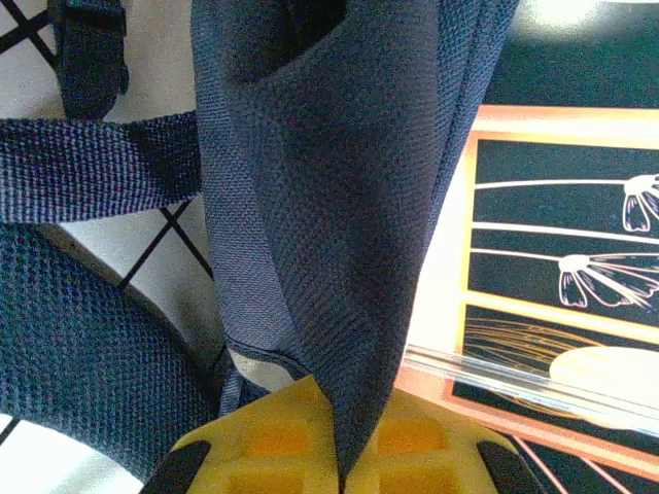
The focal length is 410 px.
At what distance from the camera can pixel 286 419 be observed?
0.07 metres

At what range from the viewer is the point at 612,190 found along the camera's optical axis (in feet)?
1.46

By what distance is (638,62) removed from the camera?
34.2 cm

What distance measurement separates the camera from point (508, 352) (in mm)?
795

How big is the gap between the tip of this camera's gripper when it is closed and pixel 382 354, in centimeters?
2.9

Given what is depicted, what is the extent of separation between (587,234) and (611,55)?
23.0cm

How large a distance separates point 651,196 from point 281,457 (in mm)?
519

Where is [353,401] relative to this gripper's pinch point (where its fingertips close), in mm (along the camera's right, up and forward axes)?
(3, 6, -19)

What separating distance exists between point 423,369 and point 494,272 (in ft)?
1.18

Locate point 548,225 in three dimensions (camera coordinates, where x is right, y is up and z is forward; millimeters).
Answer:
(281, 30, 516)

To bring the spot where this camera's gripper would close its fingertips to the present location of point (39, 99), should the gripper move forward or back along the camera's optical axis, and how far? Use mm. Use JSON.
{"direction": "forward", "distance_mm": 51}

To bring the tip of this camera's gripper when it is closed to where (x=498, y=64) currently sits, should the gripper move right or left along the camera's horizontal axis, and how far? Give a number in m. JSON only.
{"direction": "right", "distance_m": 0.162}

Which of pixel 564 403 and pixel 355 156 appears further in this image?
pixel 564 403

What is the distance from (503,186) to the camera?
1.621ft

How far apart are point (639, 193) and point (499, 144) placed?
0.514 feet

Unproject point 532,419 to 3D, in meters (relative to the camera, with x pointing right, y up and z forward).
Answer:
(0.409, -0.339, 0.805)

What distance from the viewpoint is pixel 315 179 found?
0.233 feet

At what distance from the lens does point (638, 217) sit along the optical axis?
0.46m

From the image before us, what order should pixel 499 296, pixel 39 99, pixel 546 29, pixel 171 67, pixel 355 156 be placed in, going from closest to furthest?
1. pixel 355 156
2. pixel 39 99
3. pixel 171 67
4. pixel 546 29
5. pixel 499 296

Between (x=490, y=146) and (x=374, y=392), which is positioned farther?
(x=490, y=146)

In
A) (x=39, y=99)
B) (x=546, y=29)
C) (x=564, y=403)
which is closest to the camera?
(x=39, y=99)

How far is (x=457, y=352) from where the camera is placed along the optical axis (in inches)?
34.39

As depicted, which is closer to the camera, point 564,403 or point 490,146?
point 490,146

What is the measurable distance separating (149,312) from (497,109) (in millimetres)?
385

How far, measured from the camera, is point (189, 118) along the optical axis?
15.3 centimetres

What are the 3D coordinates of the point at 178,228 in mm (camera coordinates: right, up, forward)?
(-79, 11, 216)

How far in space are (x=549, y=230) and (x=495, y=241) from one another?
7.2 cm
